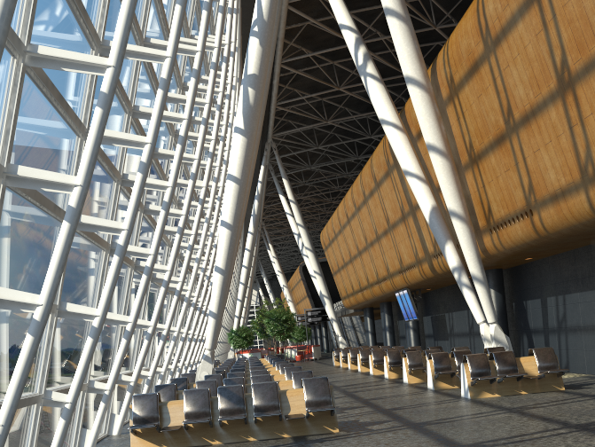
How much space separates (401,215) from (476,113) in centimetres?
970

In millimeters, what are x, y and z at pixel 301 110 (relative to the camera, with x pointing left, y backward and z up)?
(-252, -52062, 7230)

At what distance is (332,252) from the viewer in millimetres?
45891

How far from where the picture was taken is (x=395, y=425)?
39.9 feet

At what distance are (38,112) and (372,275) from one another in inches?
1141

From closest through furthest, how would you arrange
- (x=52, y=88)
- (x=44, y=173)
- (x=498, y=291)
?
1. (x=44, y=173)
2. (x=52, y=88)
3. (x=498, y=291)

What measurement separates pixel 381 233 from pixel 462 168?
11.6m

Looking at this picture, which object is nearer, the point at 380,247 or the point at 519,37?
the point at 519,37

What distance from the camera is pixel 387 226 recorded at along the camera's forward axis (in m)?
30.2

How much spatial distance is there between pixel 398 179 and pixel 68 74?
718 inches

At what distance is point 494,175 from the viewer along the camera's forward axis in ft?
59.4

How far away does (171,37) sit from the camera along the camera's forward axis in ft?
33.2

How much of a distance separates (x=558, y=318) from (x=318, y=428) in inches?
419

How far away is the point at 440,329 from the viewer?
3261 centimetres

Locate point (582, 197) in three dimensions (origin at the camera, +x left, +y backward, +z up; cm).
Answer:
(-507, -1438, 44)

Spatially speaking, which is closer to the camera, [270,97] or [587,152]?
[587,152]

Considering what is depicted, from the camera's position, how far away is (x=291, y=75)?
155 ft

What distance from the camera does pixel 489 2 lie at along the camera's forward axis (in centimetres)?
1571

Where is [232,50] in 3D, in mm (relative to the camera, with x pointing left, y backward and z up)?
(1733, -21411, 4526)

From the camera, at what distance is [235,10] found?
2158 cm

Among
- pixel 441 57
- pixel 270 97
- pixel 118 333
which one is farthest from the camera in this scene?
pixel 270 97

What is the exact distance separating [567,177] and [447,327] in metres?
17.5

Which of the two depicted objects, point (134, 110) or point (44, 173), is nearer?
point (44, 173)
